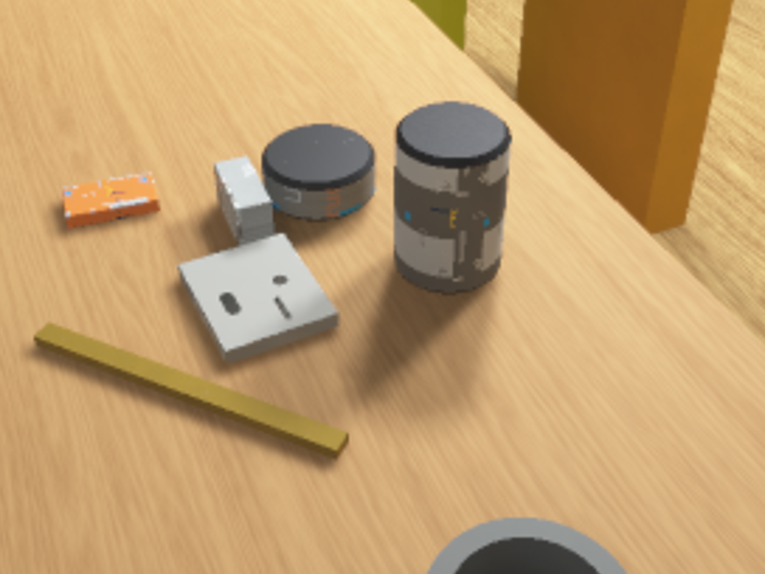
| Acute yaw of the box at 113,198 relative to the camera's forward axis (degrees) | 72° |
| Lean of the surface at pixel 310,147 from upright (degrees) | 90° |
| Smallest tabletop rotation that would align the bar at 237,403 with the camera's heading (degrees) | 64° |
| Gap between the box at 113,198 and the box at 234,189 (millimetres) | 43 millimeters |
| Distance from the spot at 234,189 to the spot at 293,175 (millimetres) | 44 millimeters |
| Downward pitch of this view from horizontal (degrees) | 41° |
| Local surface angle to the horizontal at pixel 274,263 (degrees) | 1° |
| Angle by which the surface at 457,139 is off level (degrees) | 0° |
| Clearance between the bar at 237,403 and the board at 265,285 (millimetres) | 23 millimeters |
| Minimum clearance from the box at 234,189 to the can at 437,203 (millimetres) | 88 millimeters |
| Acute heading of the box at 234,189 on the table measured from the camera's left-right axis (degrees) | 69° |
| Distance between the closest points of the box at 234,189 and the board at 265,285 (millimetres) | 8 millimeters |
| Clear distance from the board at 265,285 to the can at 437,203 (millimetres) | 57 millimeters |
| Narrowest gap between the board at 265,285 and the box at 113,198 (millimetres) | 78 millimeters |
